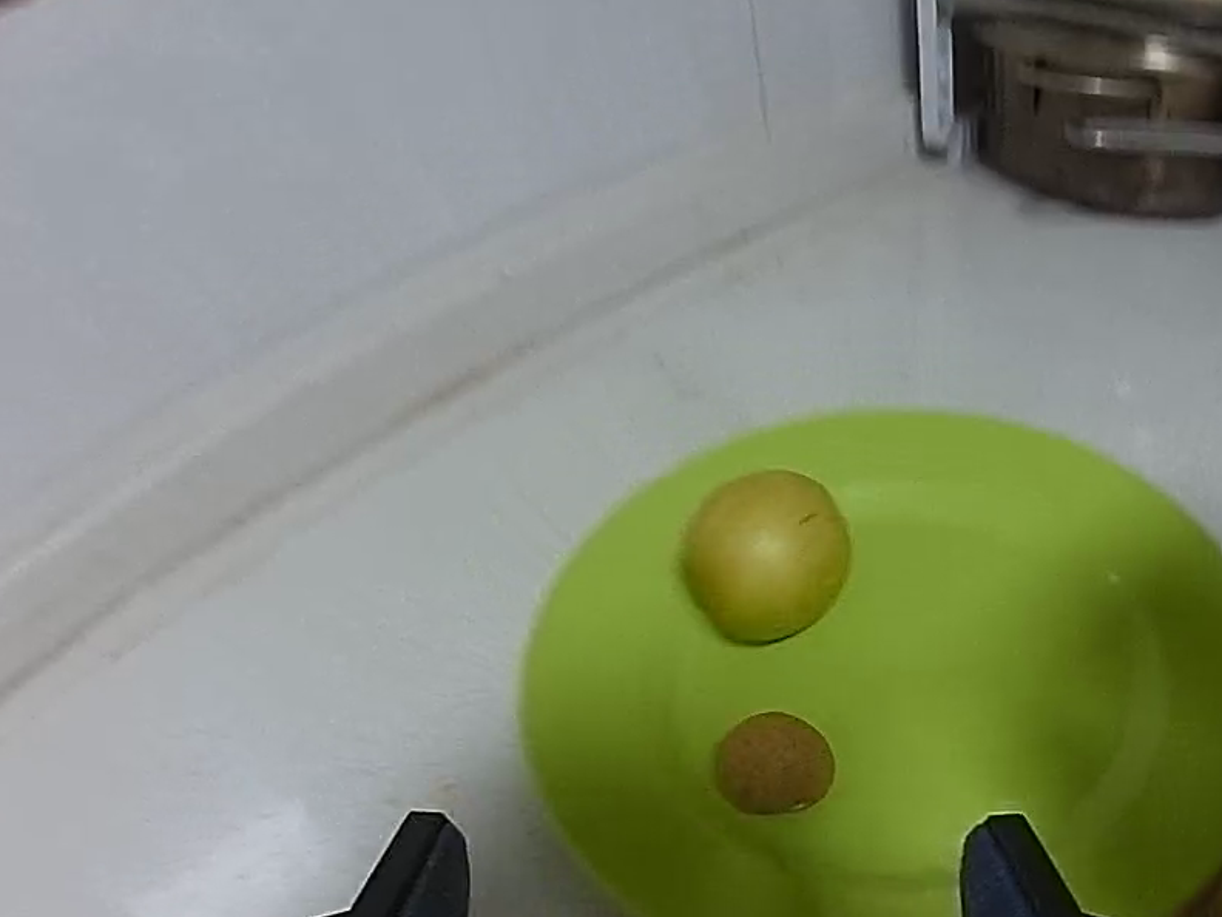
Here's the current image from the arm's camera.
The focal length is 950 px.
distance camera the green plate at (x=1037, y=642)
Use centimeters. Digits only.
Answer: 27.3
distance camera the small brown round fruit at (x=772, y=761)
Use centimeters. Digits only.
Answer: 23.1
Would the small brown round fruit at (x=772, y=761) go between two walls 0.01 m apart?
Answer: Nope.
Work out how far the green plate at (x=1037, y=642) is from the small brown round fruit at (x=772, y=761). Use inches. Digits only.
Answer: 3.8
